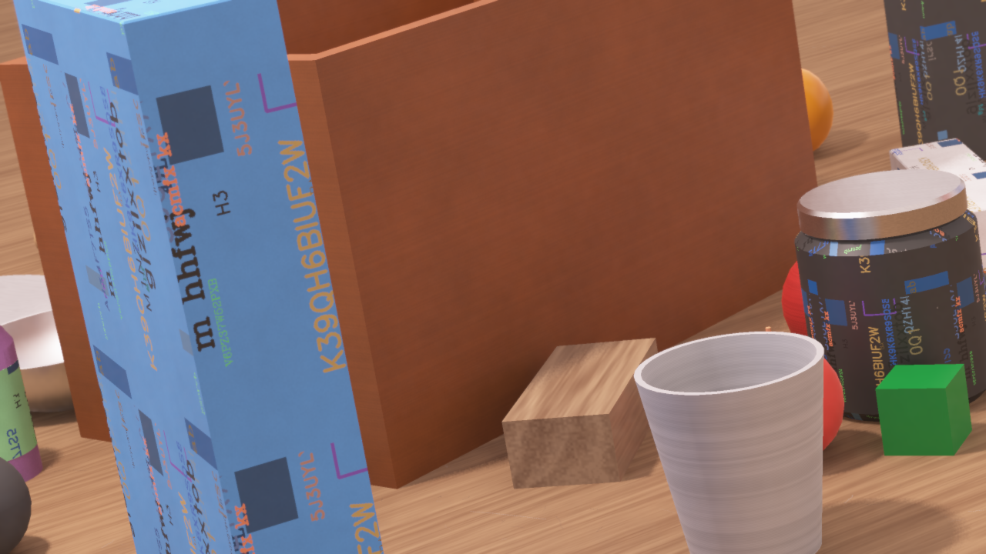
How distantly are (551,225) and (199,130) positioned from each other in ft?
1.504

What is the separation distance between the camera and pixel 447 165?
1193 mm

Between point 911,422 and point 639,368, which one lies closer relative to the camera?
point 639,368

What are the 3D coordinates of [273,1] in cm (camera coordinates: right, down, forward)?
(-7.6, -9.6, 81.7)

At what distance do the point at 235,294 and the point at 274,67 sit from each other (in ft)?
0.266

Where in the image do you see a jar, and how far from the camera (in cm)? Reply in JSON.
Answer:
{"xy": [892, 279], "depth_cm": 112.5}

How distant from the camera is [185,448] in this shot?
87.7cm

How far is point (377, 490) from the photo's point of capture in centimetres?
118.2

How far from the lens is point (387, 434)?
3.845 ft

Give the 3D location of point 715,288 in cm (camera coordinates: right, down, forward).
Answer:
(12.8, 0.6, 135.8)

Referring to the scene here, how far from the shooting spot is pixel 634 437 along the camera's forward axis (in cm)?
117.0

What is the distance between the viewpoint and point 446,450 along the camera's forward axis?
3.948 ft

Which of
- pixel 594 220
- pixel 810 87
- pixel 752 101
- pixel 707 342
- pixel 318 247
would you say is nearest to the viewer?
pixel 318 247

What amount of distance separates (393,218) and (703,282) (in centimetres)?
25.2

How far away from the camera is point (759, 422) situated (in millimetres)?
971

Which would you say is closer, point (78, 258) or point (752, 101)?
point (78, 258)

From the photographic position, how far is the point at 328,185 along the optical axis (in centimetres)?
114.4

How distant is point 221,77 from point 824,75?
1.259 meters
